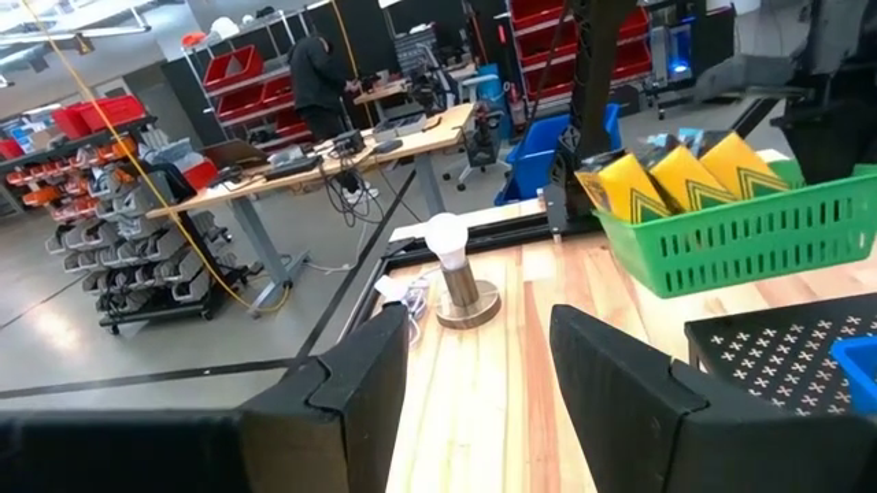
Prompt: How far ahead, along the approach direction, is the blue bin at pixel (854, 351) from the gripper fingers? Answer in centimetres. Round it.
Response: 9 centimetres

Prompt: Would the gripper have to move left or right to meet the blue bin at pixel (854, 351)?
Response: Right

